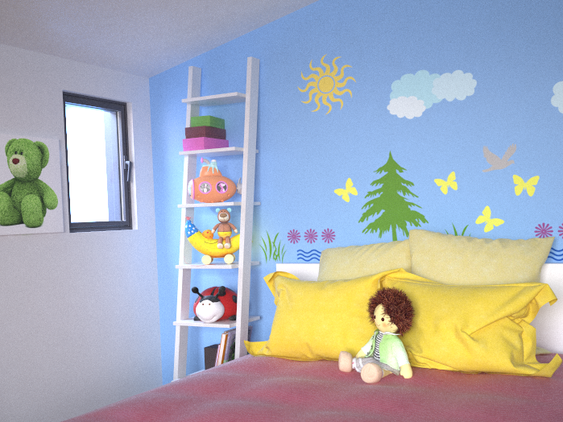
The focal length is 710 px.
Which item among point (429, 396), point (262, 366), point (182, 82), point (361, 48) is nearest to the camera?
point (429, 396)

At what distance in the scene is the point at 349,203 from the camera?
3.47 m

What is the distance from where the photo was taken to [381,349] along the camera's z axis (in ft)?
8.26

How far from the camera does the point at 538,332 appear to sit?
2.96 m

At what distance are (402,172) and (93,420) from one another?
1.85 meters

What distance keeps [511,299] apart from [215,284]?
1.80m

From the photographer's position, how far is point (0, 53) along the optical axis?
3.19 meters

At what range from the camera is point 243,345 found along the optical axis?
3.46 metres

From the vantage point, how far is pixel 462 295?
2.56 meters

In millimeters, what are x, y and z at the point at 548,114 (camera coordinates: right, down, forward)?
(1132, -408, 3019)

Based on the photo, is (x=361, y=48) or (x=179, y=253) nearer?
(x=361, y=48)

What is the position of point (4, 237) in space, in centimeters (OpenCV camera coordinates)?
(-121, 12, 316)

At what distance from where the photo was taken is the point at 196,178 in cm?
362

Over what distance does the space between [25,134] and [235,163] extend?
1.05m

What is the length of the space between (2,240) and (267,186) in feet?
4.26

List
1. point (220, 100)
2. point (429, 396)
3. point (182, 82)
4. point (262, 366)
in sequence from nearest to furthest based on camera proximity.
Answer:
point (429, 396)
point (262, 366)
point (220, 100)
point (182, 82)

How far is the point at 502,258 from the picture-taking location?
2.83m

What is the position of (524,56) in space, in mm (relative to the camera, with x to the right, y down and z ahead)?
(1044, -661, 3065)

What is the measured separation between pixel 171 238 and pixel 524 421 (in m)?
2.47

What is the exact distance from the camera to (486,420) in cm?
193

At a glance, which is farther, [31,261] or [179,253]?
[179,253]

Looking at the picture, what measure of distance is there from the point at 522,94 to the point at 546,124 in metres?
0.17
